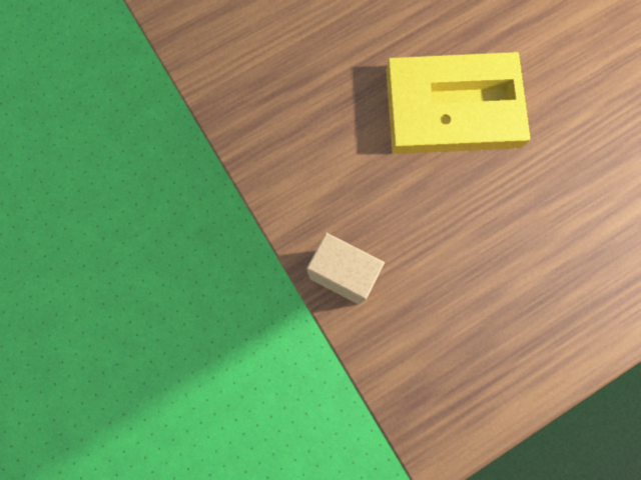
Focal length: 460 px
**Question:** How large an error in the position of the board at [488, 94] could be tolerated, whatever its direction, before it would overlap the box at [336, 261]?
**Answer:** roughly 8.5 centimetres

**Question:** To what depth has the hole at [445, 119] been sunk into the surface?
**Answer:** roughly 0.4 centimetres

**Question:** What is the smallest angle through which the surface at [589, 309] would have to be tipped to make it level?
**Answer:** roughly 0°

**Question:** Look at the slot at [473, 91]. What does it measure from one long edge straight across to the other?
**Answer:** roughly 1.7 centimetres

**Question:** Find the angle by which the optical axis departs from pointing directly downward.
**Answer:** roughly 11°

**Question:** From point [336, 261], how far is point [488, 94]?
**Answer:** roughly 18.6 centimetres

